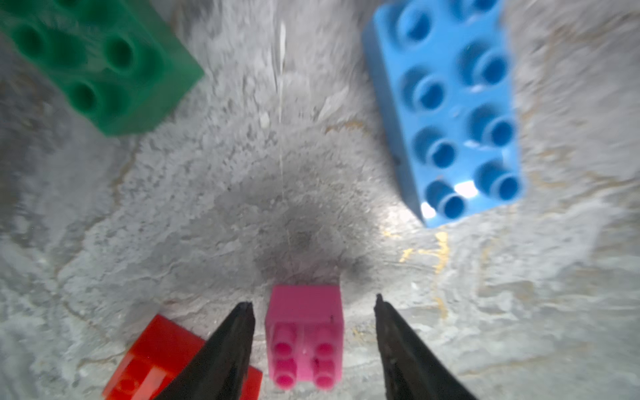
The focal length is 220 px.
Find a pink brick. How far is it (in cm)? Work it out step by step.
Location: (305, 332)
Edge pixels: (266, 337), (343, 337)
Apparent span = 343 − 266 = 77 px
Physical span ≈ 3.0 cm
Distance from the camera = focal length × physical span ÷ apparent span = 220 × 3.0 ÷ 77 = 8.6 cm
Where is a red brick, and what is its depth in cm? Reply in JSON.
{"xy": [152, 360], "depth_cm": 9.7}
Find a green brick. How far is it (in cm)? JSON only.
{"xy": [104, 59], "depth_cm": 5.8}
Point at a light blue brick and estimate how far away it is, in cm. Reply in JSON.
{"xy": [447, 111], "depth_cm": 6.4}
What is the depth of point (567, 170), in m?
0.087
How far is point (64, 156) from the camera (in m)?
0.089
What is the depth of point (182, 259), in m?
0.102
